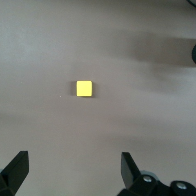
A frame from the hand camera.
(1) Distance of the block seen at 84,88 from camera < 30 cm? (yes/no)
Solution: No
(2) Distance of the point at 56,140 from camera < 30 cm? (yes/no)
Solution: No
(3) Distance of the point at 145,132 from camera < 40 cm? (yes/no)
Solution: No
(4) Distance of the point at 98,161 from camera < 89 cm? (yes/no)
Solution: Yes
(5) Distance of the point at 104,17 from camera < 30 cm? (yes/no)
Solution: No
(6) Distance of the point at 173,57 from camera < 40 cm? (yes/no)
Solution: No
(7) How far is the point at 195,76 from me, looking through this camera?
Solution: About 58.2 cm
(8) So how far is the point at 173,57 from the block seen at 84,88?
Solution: About 33.0 cm
